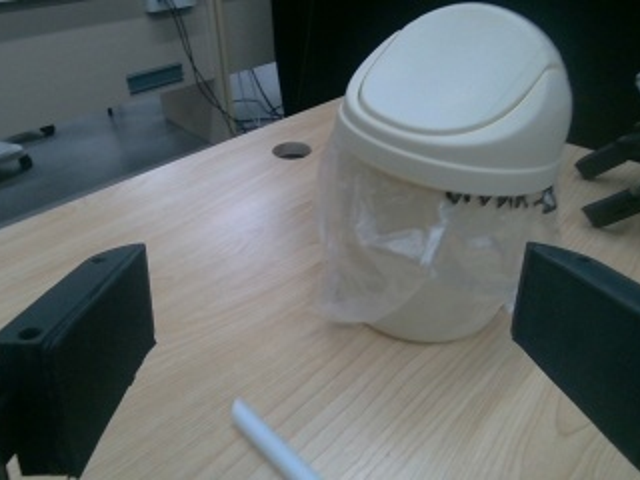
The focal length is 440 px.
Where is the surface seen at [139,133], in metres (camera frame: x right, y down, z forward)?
(-0.845, -0.500, 1.964)

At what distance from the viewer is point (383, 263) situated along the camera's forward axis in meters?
0.251

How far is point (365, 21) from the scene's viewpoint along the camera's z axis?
127.8 centimetres

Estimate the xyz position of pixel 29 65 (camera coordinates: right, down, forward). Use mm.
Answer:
(-828, -499, 1169)

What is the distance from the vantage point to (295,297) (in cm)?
34.3

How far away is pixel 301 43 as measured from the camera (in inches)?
56.72

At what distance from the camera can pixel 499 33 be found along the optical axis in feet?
0.749

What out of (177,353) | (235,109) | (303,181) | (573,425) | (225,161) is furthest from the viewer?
(235,109)

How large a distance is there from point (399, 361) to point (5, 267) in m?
0.345

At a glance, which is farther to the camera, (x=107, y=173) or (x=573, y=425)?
(x=107, y=173)

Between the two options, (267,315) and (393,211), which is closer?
(393,211)

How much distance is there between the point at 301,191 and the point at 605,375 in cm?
40.9

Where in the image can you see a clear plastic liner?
(385,249)

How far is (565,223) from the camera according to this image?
431mm

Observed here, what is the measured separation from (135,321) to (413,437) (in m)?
0.219

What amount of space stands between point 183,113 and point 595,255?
1869mm

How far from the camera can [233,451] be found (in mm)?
245

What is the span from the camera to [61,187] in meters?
1.583
